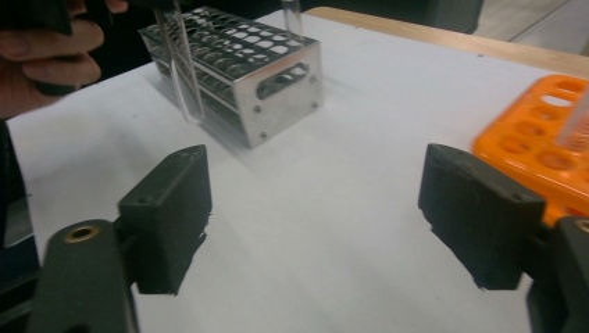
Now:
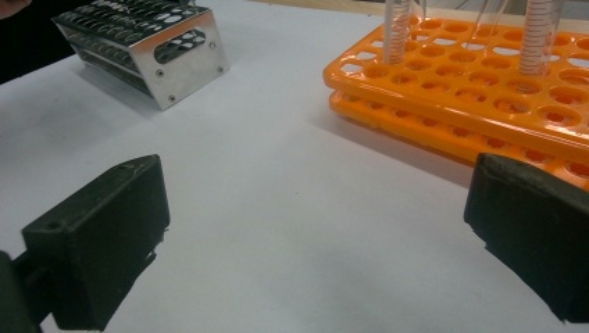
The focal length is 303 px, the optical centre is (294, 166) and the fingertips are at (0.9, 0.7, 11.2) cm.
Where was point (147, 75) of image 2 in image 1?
[245, 112]
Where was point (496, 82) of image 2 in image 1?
out of view
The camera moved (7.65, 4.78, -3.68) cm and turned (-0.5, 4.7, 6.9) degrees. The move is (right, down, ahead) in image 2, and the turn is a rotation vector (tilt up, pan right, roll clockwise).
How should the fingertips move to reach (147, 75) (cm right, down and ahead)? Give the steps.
In image 1: (245, 112)
Lens distortion: small
With the camera's turn undone = (245, 112) rotated by (0.5, -4.7, -6.9) degrees = (213, 116)
Disparity in x = 213 − 147 = 66 px
Pixels from centre = 213 − 294 = -81 px
Depth = (focal length × move right − pixels from centre × move ahead) / disparity = (303 × 7.65 − (-81) × (-3.68)) / 66 = (2317.95 − 298.08) / 66 = 2019.87 / 66 = 30.6 cm
Right of the camera = (x − centre x) × depth / focal length = (147 − 294) × 30.6 / 303 = -14.8 cm
Down from the camera = (y − centre y) × depth / focal length = (75 − 166) × 30.6 / 303 = -9.2 cm
From the fingertips = (right, down, depth) − fingertips = (-14.8, -9.2, 30.6) − (0.9, 0.7, 11.2) = (-15.7, -9.9, 19.4) cm
Would the fingertips close on that exact spot? no
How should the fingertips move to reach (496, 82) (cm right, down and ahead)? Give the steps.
In image 1: out of view, so can't triangulate
Depth ≈ 19.8 cm
Right of the camera ≈ 13.4 cm
Down from the camera ≈ -5.5 cm
From the fingertips = (right, down, depth) − fingertips = (13.4, -5.5, 19.8) − (0.9, 0.7, 11.2) = (12.5, -6.2, 8.6) cm
Would the fingertips close on that exact spot? no
